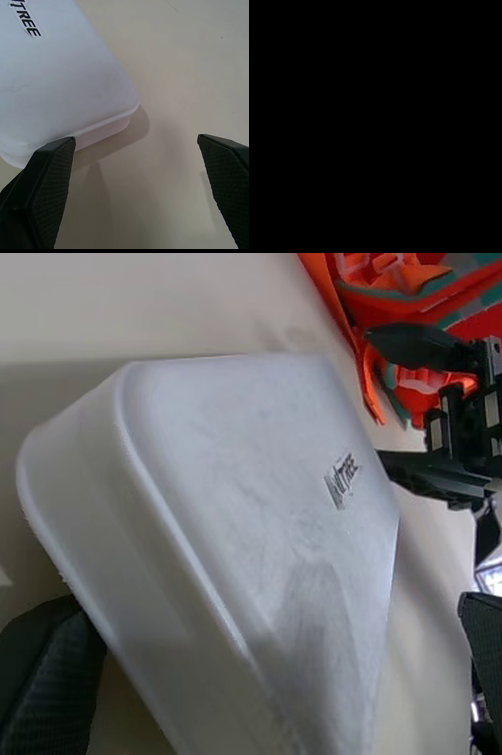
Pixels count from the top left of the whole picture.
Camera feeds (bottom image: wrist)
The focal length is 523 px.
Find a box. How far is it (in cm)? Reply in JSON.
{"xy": [220, 542], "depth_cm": 7.6}
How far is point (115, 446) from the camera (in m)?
0.071
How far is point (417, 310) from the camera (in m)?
0.391
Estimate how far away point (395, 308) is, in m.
0.400
